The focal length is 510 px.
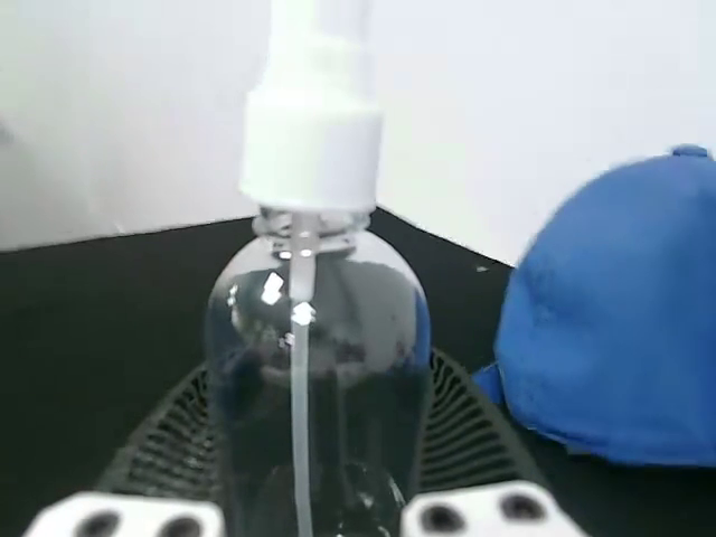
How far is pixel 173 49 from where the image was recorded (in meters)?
0.728

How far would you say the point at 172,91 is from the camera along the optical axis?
2.495 feet

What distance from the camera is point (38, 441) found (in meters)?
0.185

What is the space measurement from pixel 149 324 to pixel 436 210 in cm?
29.5

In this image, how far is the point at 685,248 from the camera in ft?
0.650

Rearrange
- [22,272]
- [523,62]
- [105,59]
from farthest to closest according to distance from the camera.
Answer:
[105,59] → [523,62] → [22,272]

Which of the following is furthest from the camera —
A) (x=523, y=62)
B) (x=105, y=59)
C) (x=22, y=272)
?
(x=105, y=59)

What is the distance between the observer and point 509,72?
1.272 ft

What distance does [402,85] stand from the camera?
1.519ft

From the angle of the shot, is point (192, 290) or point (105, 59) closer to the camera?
point (192, 290)

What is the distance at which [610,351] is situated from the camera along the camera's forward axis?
20.1cm

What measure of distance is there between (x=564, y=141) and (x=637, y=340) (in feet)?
0.717

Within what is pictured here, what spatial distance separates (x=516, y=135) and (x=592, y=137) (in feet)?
0.187

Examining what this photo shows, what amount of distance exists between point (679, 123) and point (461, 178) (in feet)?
0.549

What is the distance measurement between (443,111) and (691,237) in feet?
0.903

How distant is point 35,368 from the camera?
219 mm

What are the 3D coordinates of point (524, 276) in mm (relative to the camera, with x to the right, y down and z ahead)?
(81, 7, 238)

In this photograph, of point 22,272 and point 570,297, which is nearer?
point 570,297

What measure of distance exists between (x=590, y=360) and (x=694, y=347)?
1.46 inches

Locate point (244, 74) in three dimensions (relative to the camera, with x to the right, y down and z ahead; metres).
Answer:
(-0.131, -0.230, 0.624)

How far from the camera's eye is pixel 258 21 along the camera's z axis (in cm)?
57.8

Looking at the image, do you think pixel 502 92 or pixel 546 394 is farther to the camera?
pixel 502 92

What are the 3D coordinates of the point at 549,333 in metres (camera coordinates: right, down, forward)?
(0.085, 0.031, 0.218)
